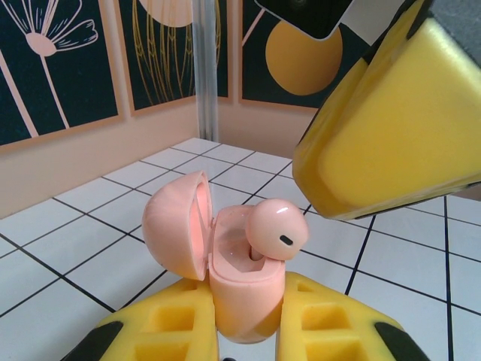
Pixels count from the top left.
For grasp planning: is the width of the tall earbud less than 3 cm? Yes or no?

yes

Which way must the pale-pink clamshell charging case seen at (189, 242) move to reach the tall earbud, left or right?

right

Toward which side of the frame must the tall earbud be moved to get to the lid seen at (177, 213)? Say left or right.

left

